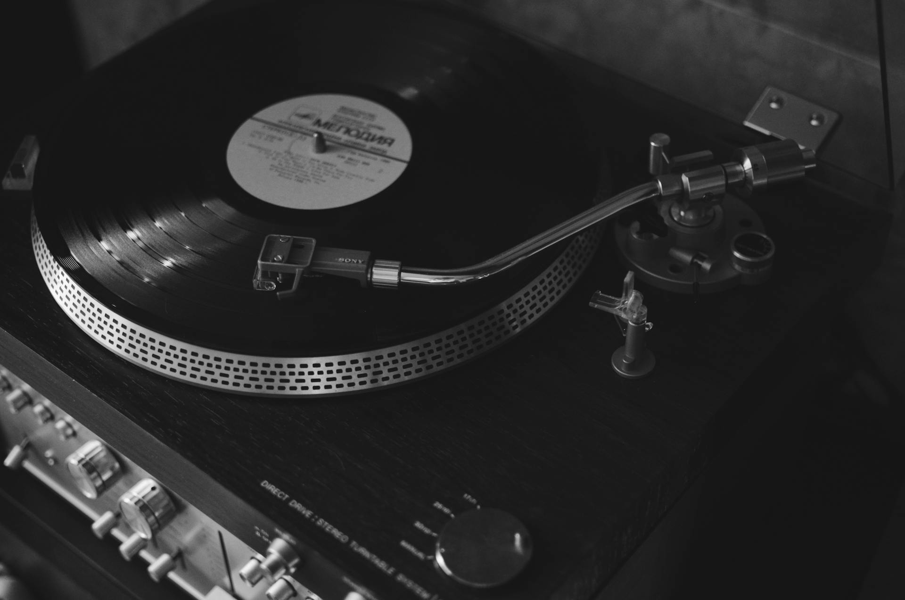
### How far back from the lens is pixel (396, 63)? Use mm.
1019 millimetres

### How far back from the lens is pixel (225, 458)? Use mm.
837 millimetres

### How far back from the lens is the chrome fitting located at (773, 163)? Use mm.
875 millimetres

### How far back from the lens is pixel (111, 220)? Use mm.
917 millimetres

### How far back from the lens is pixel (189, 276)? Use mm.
881 millimetres

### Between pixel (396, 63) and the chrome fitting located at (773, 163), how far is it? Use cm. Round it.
26 centimetres

